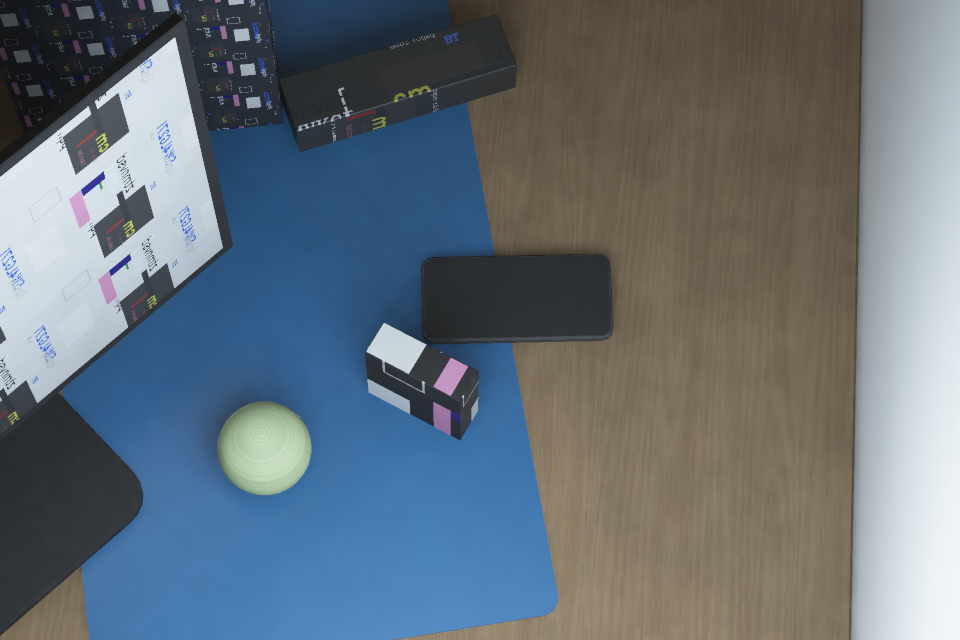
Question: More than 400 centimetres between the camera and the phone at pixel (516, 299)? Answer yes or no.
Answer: no

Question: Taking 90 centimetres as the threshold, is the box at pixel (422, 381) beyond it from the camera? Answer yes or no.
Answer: yes

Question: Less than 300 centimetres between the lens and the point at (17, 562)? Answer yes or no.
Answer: yes

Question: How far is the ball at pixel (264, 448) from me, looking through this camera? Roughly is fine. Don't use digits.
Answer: one hundred sixty-three centimetres

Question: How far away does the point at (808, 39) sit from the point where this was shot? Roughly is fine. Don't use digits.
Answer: one hundred eighty-three centimetres

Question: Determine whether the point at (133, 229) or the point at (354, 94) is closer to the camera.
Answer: the point at (133, 229)

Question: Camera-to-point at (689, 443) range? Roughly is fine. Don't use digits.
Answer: one hundred seventy-one centimetres

